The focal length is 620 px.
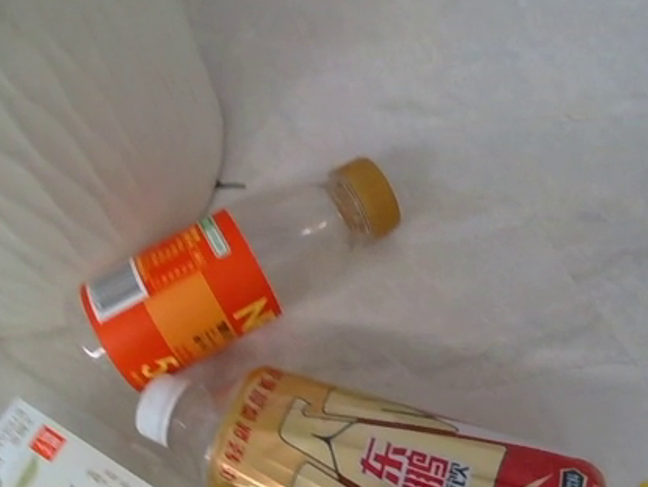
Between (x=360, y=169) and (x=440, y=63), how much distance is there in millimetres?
111

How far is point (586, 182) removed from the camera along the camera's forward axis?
318 millimetres

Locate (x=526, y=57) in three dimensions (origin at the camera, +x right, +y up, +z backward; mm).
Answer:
(115, 105, -360)

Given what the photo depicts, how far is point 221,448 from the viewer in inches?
8.79

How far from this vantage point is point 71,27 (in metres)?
0.208

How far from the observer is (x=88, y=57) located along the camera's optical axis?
0.221 meters

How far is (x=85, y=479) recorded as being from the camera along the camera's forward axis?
239 millimetres

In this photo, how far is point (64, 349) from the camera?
0.322 m

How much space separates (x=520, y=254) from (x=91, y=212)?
20.3 cm

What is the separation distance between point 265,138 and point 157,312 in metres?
0.143

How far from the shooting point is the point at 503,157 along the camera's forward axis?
13.11 inches

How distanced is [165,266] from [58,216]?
0.048 meters

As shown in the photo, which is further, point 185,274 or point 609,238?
point 609,238

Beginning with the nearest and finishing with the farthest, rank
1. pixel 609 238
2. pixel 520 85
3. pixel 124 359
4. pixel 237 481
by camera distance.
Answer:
pixel 237 481 → pixel 124 359 → pixel 609 238 → pixel 520 85

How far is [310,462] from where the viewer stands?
0.215 meters

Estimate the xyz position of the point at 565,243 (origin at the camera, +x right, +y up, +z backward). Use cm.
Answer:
(11.9, 0.0, -30.6)

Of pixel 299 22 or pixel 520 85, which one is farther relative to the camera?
pixel 299 22

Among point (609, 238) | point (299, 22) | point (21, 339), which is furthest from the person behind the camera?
point (299, 22)

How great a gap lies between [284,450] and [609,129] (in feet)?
0.788

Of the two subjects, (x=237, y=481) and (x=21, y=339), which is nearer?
(x=237, y=481)

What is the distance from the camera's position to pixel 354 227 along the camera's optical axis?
308mm

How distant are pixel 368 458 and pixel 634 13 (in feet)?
0.986

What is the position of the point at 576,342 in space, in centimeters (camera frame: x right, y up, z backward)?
(11.6, -4.6, -28.3)
